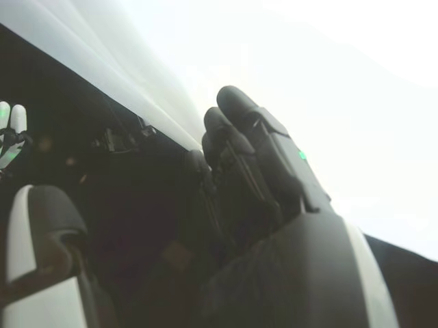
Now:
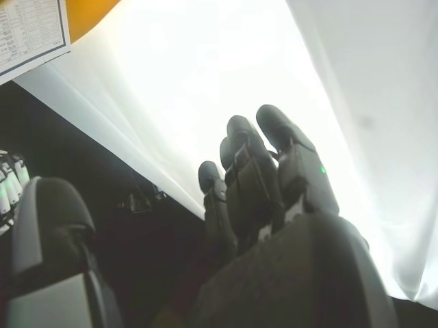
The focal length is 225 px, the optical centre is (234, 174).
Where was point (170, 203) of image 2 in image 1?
[160, 139]
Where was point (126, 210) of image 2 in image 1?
[103, 151]
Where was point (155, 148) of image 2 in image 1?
[132, 63]
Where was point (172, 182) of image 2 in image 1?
[162, 114]
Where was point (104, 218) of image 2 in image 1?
[76, 159]
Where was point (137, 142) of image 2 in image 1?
[105, 53]
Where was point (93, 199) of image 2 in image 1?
[57, 135]
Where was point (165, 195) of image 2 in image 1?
[154, 131]
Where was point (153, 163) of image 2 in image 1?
[133, 86]
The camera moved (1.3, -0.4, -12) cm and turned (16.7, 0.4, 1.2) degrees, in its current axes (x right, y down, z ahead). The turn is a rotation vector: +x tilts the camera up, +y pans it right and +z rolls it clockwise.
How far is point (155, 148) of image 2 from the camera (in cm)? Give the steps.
In image 1: (132, 63)
Lens distortion: small
Corrected for the turn = (132, 63) rotated by (-16.7, -0.4, -1.2) degrees = (138, 138)
Parallax in x = 138 - 155 = -17 px
Pixels from centre = 138 - 234 = -96 px
Depth = (focal length * move right - pixels from centre * move ahead) / parallax = (225 * 1.3 - (-96) * (-12)) / (-17) = (292.5 - 1152) / (-17) = -859.5 / (-17) = 50.6 cm
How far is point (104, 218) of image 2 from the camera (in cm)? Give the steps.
In image 1: (76, 159)
Lens distortion: small
Corrected for the turn = (76, 159) rotated by (-16.7, -0.4, -1.2) degrees = (70, 229)
Parallax in x = 70 - 104 = -34 px
Pixels from centre = 70 - 234 = -164 px
Depth = (focal length * move right - pixels from centre * move ahead) / parallax = (225 * 1.3 - (-164) * (-12)) / (-34) = (292.5 - 1968) / (-34) = -1675.5 / (-34) = 49.3 cm
